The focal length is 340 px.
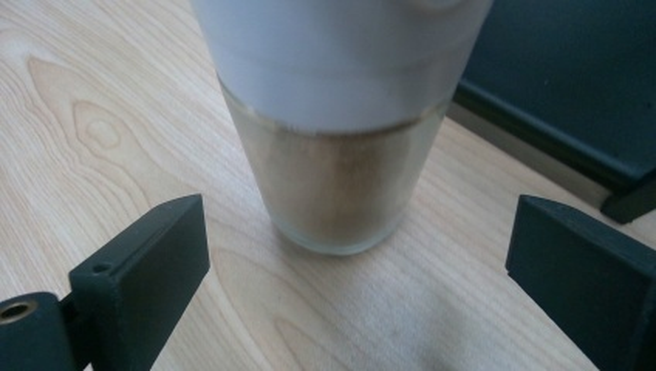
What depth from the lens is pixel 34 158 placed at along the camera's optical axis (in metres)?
0.137

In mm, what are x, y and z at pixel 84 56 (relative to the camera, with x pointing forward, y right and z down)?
(170, -124, -66)

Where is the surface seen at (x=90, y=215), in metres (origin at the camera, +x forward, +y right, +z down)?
(0.123, -0.087, 0.011)

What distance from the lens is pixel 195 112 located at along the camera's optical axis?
0.487 ft

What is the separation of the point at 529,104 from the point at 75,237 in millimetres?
178

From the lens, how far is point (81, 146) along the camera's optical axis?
0.458 feet

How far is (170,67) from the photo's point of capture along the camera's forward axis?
0.538 feet

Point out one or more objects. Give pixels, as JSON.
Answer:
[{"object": "jar", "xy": [341, 178]}]

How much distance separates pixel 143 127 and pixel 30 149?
1.80 inches

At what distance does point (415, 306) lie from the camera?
10.6 centimetres

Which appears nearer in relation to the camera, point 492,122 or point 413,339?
point 413,339

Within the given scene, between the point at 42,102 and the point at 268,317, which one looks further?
the point at 42,102

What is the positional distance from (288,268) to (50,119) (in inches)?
5.06

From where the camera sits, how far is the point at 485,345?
9.9 centimetres

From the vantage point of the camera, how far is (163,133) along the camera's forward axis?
142 mm

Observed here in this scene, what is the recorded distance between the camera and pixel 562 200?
123 mm

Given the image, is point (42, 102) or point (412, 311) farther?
point (42, 102)

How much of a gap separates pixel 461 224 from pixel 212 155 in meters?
0.099
